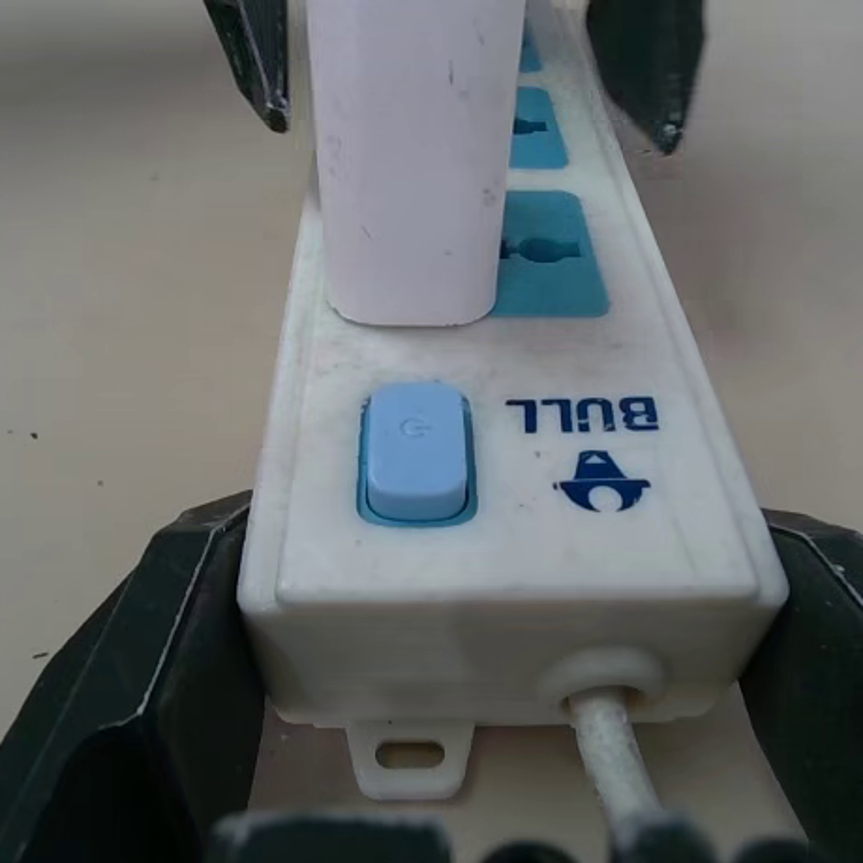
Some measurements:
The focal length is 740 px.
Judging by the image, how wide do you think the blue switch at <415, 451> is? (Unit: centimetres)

1.2 centimetres

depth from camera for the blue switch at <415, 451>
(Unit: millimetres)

77 millimetres

